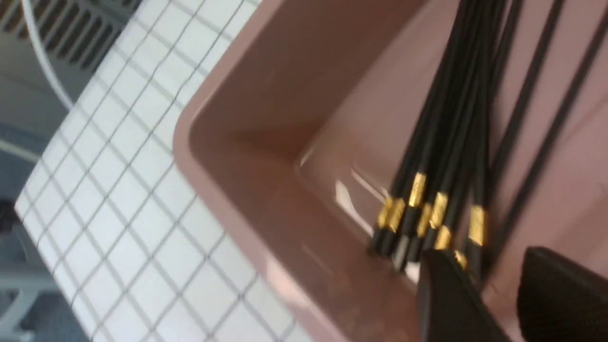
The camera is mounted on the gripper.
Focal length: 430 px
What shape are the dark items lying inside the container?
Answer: Long, thin sticks
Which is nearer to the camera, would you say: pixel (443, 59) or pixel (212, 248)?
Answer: pixel (443, 59)
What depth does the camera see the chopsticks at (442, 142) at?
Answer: 254 millimeters
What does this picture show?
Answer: A pink container holding several black sticks with gold bands, resting on a white surface with a grid pattern, with dark gripper fingers at the lower right.
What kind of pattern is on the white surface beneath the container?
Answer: A grid of dark lines
